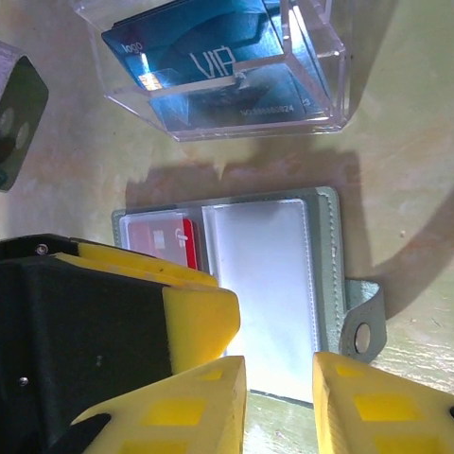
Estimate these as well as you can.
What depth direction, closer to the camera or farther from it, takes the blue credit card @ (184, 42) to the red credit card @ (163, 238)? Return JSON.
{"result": "farther"}
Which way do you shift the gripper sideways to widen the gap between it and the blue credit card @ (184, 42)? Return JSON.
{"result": "right"}
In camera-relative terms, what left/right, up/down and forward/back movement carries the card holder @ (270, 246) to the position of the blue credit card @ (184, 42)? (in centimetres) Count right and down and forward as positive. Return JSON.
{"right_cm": -3.4, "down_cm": -8.3, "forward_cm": -2.8}
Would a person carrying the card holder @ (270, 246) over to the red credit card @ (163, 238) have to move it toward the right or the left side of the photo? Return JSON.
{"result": "left"}
